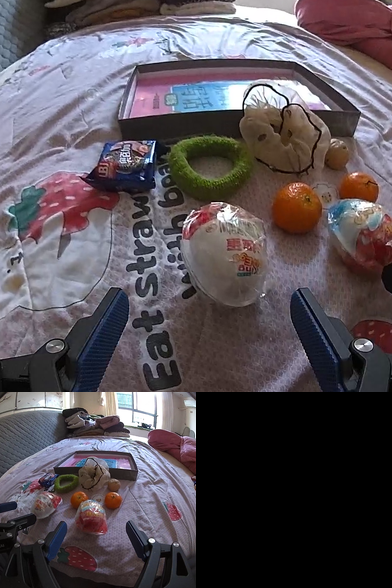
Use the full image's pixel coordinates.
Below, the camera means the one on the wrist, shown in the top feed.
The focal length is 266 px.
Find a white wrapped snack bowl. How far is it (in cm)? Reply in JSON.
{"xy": [225, 254], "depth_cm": 13.8}
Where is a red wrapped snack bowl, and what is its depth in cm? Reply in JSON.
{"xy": [367, 235], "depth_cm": 15.6}
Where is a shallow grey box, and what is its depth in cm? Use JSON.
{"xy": [174, 123], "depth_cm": 26.6}
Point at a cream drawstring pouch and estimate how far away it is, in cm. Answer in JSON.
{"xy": [283, 134], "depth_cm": 25.6}
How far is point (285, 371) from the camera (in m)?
0.146
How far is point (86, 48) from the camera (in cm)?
57.0
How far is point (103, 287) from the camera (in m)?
0.170
